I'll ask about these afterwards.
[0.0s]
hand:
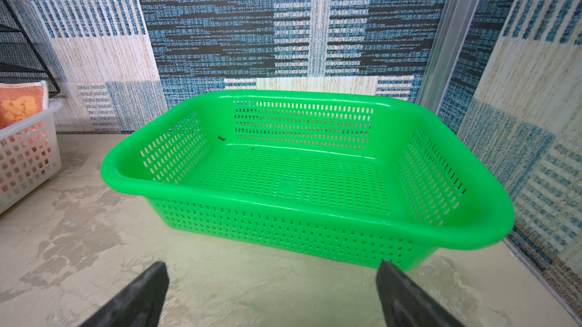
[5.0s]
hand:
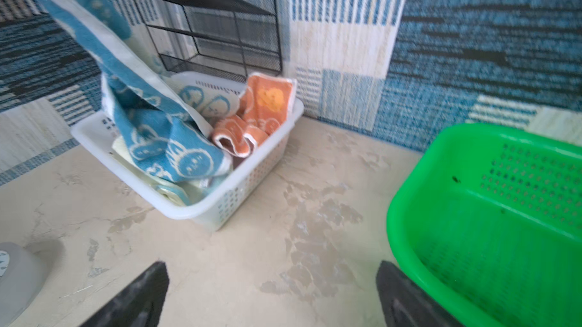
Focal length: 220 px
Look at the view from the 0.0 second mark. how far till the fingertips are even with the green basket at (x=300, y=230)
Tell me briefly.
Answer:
Approximately 0.081 meters.
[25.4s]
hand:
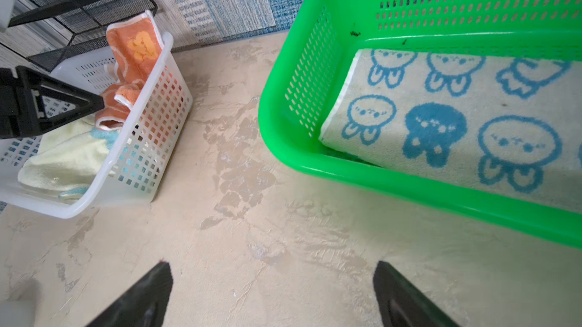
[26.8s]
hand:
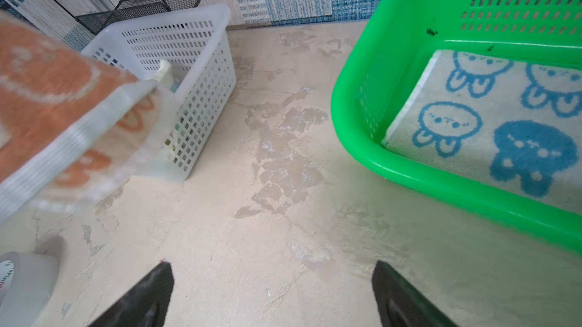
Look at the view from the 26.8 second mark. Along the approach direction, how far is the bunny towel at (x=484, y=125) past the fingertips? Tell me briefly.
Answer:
0.126 meters from the fingertips.
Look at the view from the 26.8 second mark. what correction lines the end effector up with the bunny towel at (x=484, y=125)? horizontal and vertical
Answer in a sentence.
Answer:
Slide 0.198 meters to the right and 0.020 meters up.
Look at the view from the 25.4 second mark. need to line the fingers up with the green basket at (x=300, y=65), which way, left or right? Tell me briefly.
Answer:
Right, as far as I can tell.
